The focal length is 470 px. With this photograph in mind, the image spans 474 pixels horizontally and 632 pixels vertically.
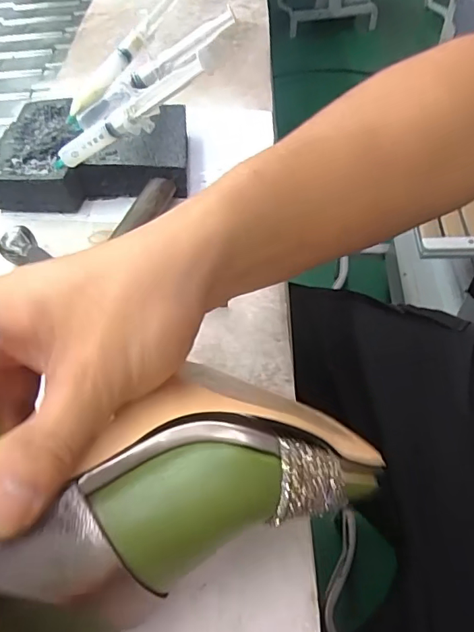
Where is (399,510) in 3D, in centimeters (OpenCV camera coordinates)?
(16.1, 19.4, 48.1)

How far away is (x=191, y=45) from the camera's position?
1.210 feet

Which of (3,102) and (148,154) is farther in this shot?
(3,102)

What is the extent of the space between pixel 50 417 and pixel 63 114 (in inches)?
14.34

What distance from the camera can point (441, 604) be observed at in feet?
1.417

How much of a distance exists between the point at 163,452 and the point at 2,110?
60.7cm

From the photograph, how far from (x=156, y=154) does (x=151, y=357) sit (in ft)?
0.838

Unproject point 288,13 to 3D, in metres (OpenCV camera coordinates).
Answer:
(0.242, -1.438, 2.259)

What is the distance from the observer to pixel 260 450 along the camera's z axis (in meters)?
0.192

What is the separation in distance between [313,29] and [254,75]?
2.113 meters

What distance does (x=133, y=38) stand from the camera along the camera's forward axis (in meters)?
0.422

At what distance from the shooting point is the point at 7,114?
2.009ft

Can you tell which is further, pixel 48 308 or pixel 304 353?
pixel 304 353

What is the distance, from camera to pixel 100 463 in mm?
185

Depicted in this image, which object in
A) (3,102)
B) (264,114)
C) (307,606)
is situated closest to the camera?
(307,606)

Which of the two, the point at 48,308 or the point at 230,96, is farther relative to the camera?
the point at 230,96

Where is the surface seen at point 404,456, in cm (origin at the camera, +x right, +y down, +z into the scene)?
(17.1, 14.5, 49.6)

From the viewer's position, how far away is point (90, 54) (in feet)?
1.901

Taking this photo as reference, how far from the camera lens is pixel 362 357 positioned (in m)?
0.502

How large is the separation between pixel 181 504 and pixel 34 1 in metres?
1.021

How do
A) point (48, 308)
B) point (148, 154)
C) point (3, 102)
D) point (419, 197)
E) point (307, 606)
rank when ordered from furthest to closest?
point (3, 102) > point (148, 154) > point (419, 197) > point (307, 606) > point (48, 308)

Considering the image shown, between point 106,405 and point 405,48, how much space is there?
9.249 feet

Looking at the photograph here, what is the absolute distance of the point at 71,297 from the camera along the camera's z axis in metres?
0.179
